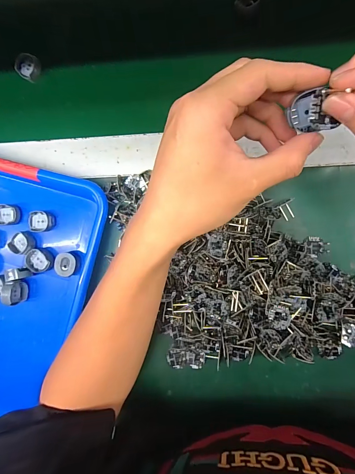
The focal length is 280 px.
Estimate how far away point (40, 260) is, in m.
0.33
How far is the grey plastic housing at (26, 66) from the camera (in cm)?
35.4
